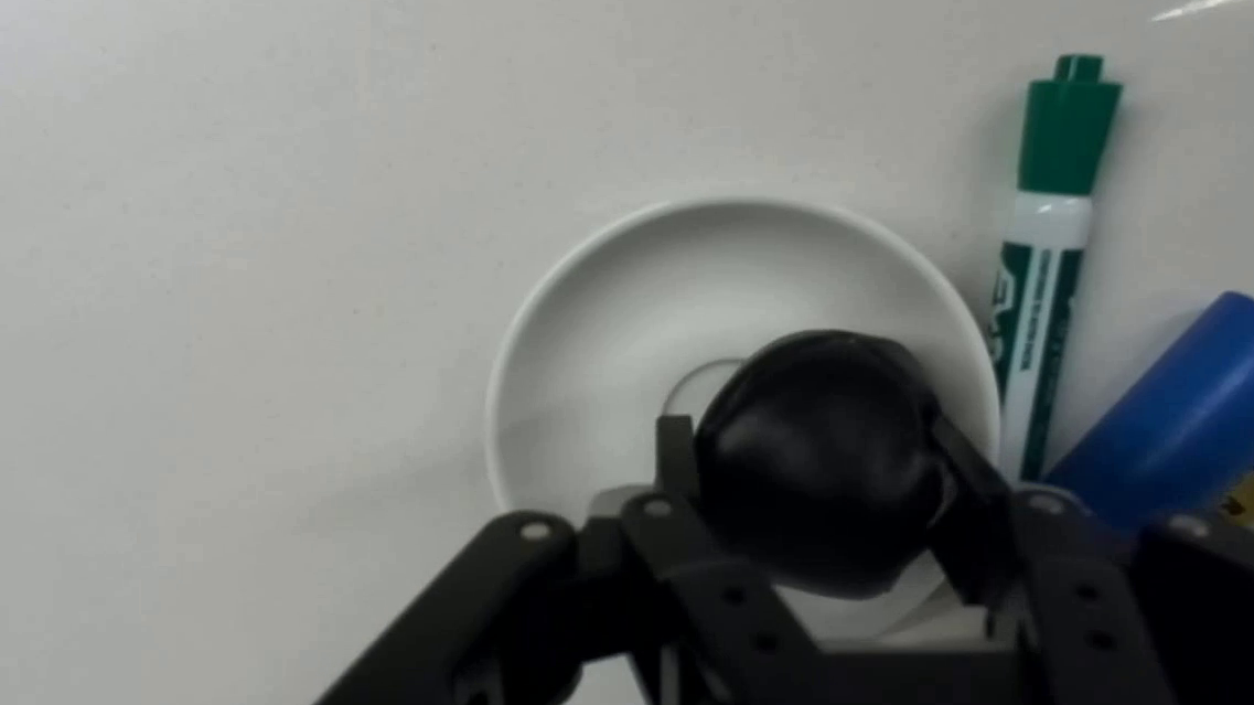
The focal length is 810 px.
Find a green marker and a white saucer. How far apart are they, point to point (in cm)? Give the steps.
Green marker: pixel (1072, 103), depth ≈ 16.5 cm
White saucer: pixel (719, 274), depth ≈ 18.4 cm
Offset in the image plane ≈ 7.7 cm
Depth offset = 18.4 − 16.5 = 1.9 cm
Straight-line distance = √(offset in the image plane² + depth offset²) = √(7.7² + 1.9²) = 7.9 cm
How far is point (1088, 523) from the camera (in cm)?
12.3
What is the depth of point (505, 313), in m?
0.201
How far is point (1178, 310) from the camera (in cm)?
18.8
